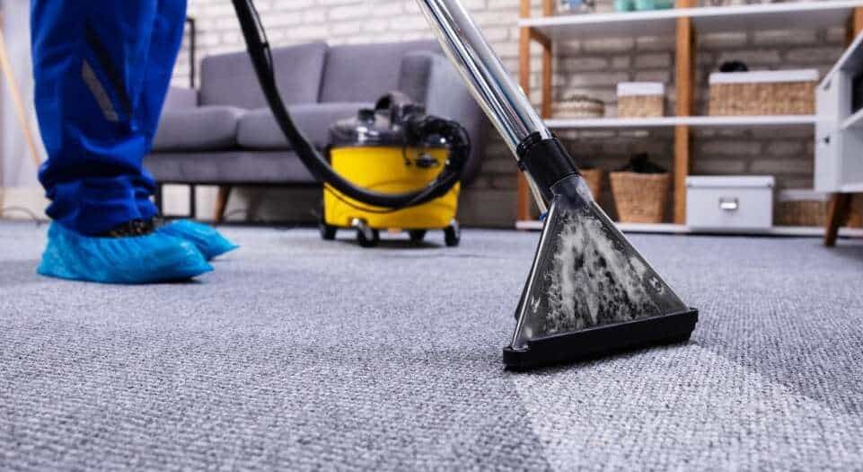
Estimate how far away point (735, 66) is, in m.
2.771
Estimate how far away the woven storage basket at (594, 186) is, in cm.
285.0
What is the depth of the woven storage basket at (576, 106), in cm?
286.3
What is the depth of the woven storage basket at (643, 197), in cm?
272.3
